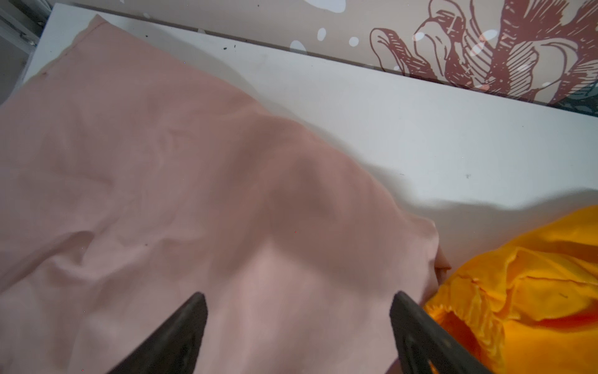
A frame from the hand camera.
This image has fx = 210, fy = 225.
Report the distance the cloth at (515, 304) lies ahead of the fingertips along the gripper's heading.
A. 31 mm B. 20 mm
A
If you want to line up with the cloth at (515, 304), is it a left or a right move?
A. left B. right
B
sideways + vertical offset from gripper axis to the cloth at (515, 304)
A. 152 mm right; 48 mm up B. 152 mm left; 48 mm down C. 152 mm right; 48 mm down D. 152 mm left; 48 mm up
C
